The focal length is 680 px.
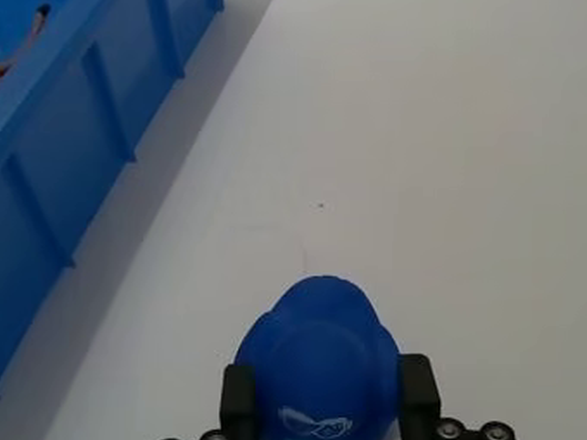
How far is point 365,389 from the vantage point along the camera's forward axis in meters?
0.164

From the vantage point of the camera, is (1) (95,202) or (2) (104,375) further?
(1) (95,202)

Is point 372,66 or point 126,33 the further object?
point 372,66

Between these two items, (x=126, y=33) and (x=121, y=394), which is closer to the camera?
(x=121, y=394)

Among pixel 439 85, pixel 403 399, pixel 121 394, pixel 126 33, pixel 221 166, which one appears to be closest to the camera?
pixel 403 399

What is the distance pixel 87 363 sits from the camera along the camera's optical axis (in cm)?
20.1

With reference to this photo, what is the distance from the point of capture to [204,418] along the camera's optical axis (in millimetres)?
191

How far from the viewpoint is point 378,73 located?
0.911ft

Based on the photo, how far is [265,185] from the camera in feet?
0.793

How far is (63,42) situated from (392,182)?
0.392ft

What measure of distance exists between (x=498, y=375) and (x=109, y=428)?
0.111m

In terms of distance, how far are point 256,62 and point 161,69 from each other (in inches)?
1.71

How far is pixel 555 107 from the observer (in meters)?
0.264

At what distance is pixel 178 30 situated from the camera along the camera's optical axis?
263 mm

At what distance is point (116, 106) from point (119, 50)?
0.058 feet

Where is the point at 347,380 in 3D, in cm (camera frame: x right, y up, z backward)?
(1.3, -3.7, -15.9)

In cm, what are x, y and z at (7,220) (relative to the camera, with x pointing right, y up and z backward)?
(-7.5, 0.0, -18.0)

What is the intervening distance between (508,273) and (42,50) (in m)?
0.153

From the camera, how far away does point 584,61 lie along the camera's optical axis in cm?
28.1

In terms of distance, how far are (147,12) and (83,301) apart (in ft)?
0.324

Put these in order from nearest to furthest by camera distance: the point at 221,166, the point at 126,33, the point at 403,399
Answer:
1. the point at 403,399
2. the point at 126,33
3. the point at 221,166

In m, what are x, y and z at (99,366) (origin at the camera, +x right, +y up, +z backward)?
(-0.057, -0.043, -0.201)

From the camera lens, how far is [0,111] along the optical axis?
0.163 meters
